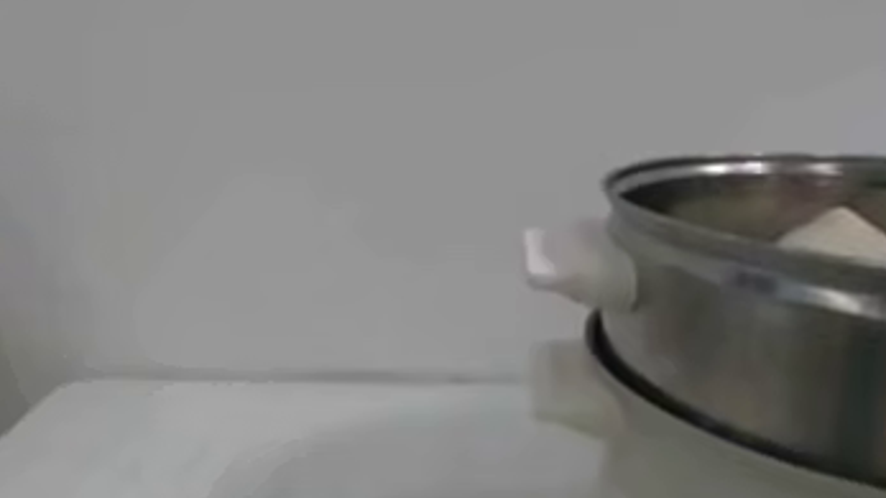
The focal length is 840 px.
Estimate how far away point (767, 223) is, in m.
0.479
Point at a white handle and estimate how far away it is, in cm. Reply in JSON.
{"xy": [580, 266], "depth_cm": 35.0}
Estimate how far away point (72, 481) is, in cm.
55.5
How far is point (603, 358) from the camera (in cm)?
37.5
